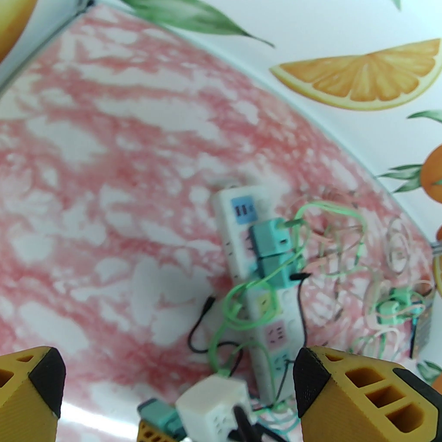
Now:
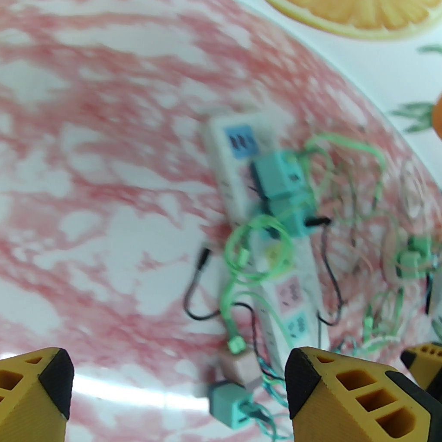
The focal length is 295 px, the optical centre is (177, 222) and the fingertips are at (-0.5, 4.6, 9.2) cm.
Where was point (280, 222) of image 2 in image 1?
[270, 276]
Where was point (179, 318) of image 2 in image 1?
[185, 349]
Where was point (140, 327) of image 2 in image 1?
[153, 354]
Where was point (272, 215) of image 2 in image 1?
[264, 271]
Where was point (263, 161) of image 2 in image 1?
[260, 228]
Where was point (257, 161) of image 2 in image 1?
[255, 228]
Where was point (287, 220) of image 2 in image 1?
[276, 275]
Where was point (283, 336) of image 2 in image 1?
[270, 368]
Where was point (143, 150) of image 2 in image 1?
[165, 212]
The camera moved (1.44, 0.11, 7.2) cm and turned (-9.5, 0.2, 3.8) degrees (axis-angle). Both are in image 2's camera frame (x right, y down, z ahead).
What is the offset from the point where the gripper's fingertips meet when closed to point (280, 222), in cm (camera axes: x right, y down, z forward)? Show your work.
Same point in image 1: (270, 276)
Lens distortion: too large to triangulate
Depth ≈ 25.6 cm
Right of the camera ≈ 9.4 cm
Down from the camera ≈ 0.0 cm
Offset = (right, down, depth) − fingertips = (9.4, 0.0, 25.6) − (-0.5, 4.6, 9.2) = (9.9, -4.6, 16.4) cm
If I closed now, would that point be between the fingertips? no
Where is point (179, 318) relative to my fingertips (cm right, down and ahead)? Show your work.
Same point in image 1: (185, 349)
Lens distortion: too large to triangulate
Depth ≈ 27.7 cm
Right of the camera ≈ 0.3 cm
Down from the camera ≈ 9.4 cm
Offset = (right, down, depth) − fingertips = (0.3, 9.4, 27.7) − (-0.5, 4.6, 9.2) = (0.8, 4.8, 18.5) cm
If I closed now, would that point be between the fingertips? no
